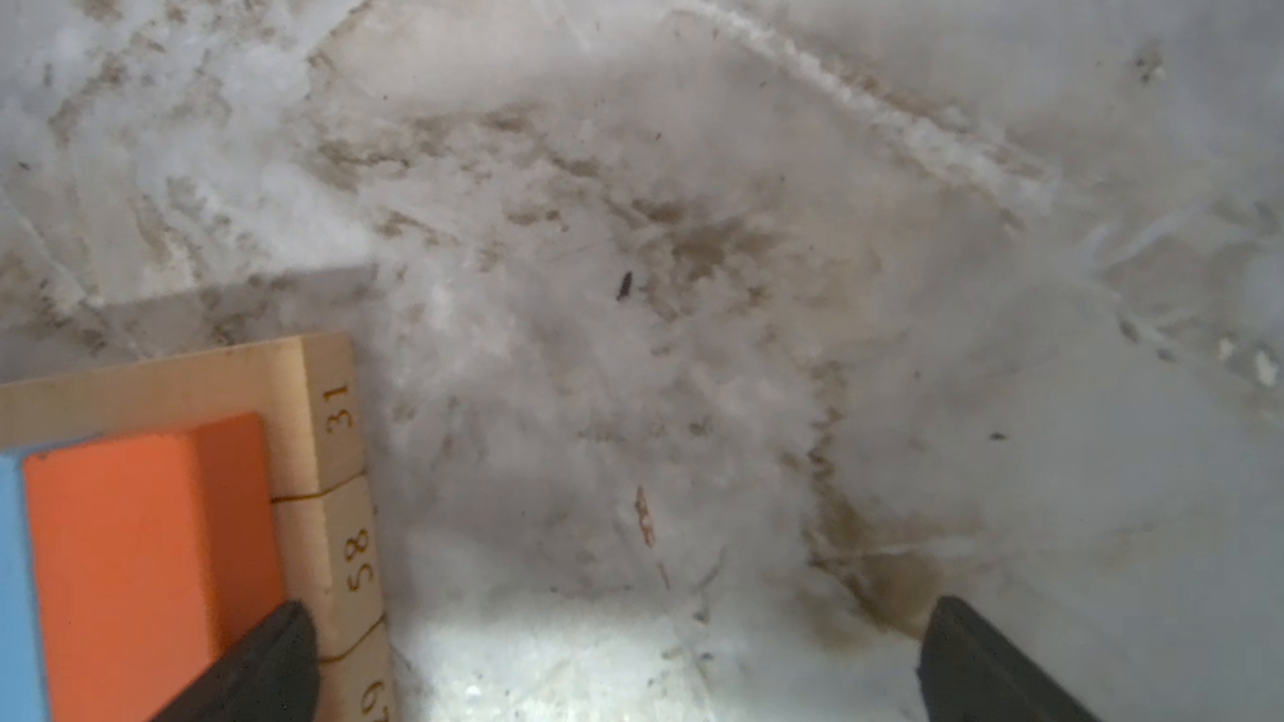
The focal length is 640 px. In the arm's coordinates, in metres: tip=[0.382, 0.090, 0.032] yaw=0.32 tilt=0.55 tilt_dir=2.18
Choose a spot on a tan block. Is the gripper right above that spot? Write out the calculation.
Tan block: pixel (324, 526)
Where the gripper would land: (630, 587)
Error right in the picture: about -0.048 m
Error up in the picture: about 0.013 m
Picture right, in the arm's axes = (cos(yaw), sin(yaw)) = (cos(0.32), sin(0.32)) = (0.949, 0.315)
Picture up, in the arm's axes = (-sin(yaw), cos(yaw)) = (-0.315, 0.949)
Move = error right * picture right + error up * picture up = -0.048 * (0.949, 0.315) + 0.013 * (-0.315, 0.949) = (-0.050, -0.003) m
Goal = tip + move = (0.382, 0.090) + (-0.050, -0.003) = (0.332, 0.087) m
Distance to move = sqrt((-0.050)^2 + (-0.003)^2) = 0.050 m
Lined up (within 0.02 m)? 0.050 >= 0.02, so no
